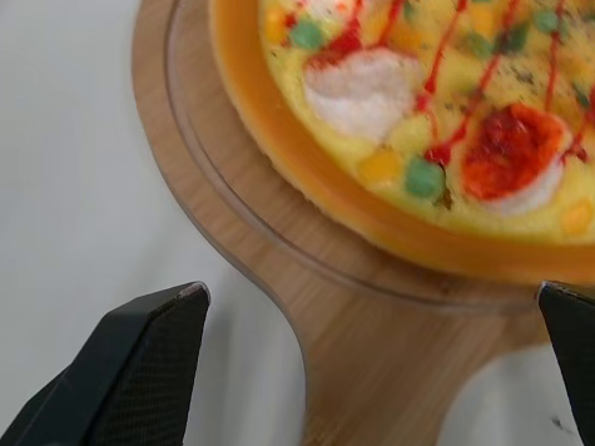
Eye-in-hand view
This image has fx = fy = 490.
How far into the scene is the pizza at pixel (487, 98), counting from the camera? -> about 133 mm
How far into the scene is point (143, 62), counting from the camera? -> about 155 mm
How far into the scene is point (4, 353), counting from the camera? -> about 119 mm
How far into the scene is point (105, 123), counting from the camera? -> about 147 mm
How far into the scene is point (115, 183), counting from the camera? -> about 139 mm
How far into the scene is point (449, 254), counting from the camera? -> about 117 mm
